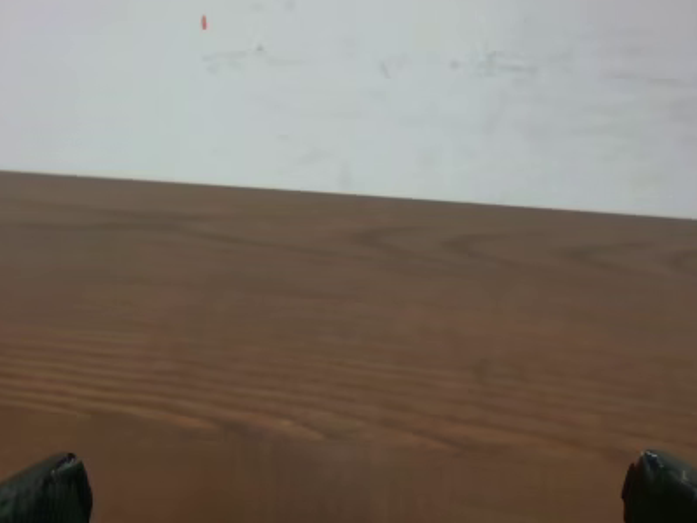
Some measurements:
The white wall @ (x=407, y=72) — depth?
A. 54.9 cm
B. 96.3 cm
A
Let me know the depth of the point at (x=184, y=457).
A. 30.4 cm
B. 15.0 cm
A
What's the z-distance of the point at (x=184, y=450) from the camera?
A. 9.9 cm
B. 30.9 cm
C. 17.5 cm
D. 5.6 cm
B
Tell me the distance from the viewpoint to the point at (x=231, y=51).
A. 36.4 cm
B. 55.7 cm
B
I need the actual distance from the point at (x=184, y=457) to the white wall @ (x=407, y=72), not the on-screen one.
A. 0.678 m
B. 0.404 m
B
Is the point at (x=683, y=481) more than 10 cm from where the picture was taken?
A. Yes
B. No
B
